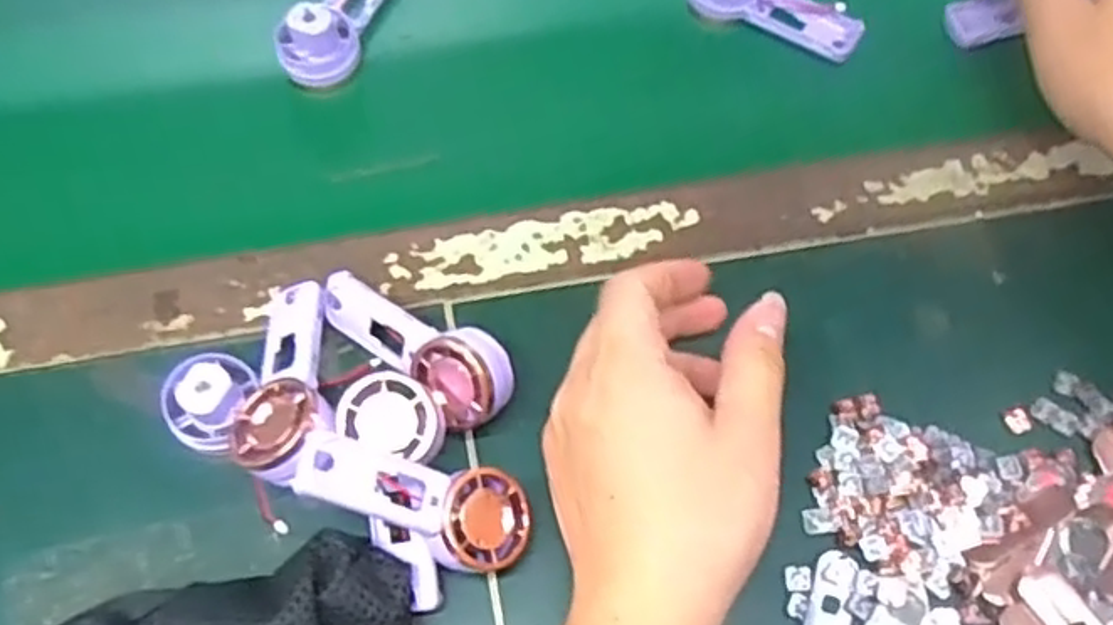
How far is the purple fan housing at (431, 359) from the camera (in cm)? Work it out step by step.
Edges: (331, 274), (497, 416)
True size ≈ 9.3 cm
Size in the image = √((497 - 331)² + (416 - 274)²) = 218 px
Focal length ≈ 940 px
Depth = focal length × true size / size in the image = 940 × 9.3 / 218 = 40.1 cm
